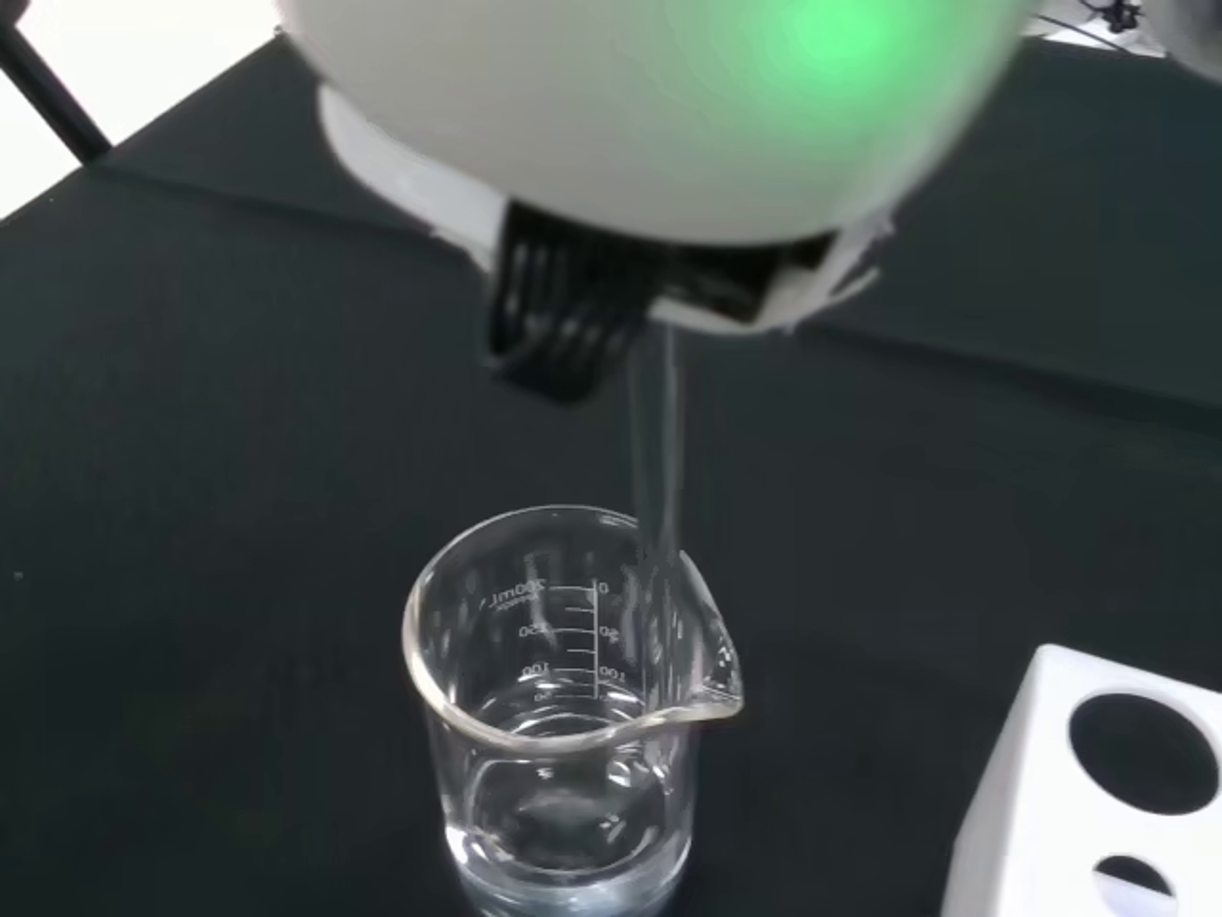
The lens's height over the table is 0.289 m.
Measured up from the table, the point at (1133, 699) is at 0.080 m.
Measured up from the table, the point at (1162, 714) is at 0.079 m.
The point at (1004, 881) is 0.079 m above the table.
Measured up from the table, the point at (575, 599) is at 0.068 m.
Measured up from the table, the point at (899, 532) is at 0.000 m.
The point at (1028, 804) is 0.080 m above the table.
